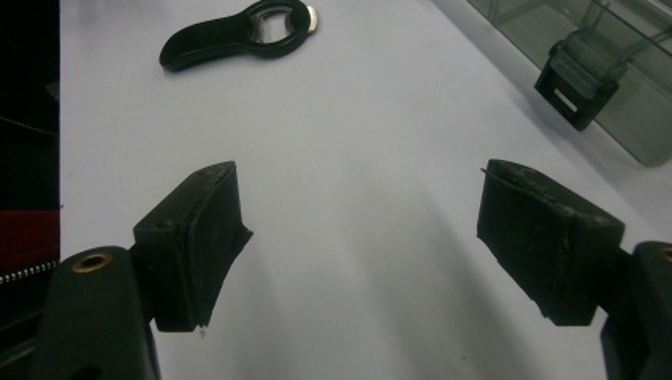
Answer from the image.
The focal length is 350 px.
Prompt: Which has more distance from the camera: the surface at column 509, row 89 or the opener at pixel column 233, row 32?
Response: opener at pixel column 233, row 32

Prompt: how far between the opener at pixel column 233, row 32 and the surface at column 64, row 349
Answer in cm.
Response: 19

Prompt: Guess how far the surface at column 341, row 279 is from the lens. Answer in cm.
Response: 13

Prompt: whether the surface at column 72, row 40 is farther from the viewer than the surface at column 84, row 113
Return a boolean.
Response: True

